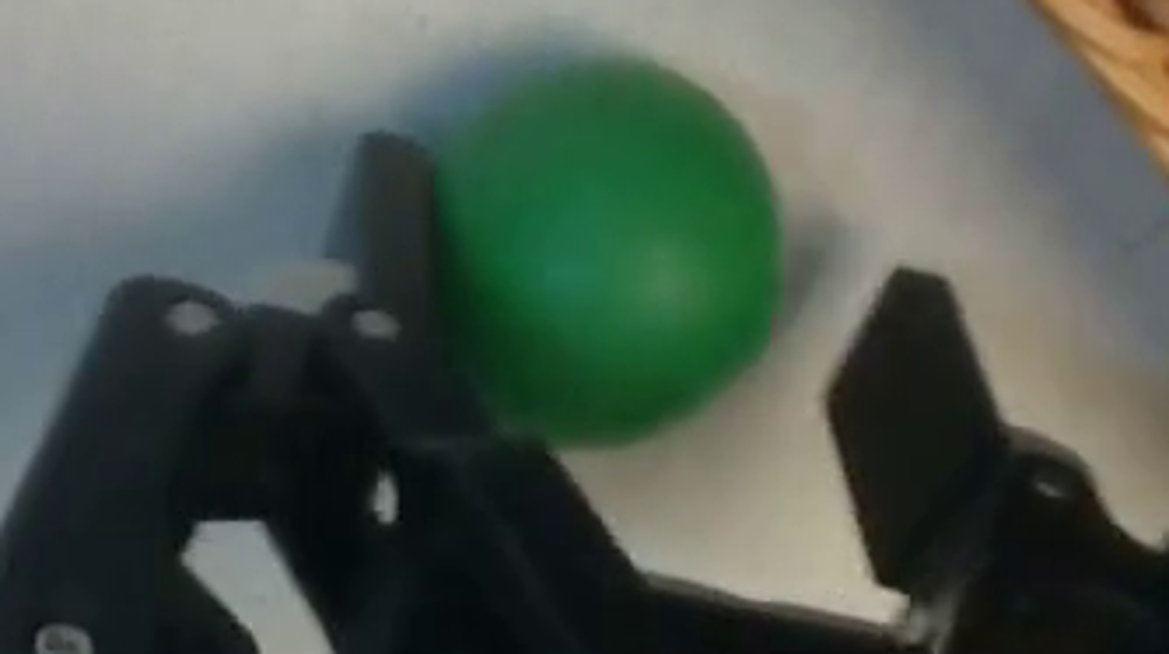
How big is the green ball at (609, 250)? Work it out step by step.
Real size ≈ 4.3 cm
Edge pixels: (609, 61), (609, 442)
Size in pixels = 442 - 61 = 381 px
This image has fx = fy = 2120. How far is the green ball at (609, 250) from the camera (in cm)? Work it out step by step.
Depth = focal length * real size / size in pixels = 2120 * 4.3 / 381 = 23.9 cm
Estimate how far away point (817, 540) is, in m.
0.304
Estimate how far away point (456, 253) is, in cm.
23.6
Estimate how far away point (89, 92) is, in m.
0.252
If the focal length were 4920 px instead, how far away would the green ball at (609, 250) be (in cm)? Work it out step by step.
Depth = focal length * real size / size in pixels = 4920 * 4.3 / 381 = 55.5 cm
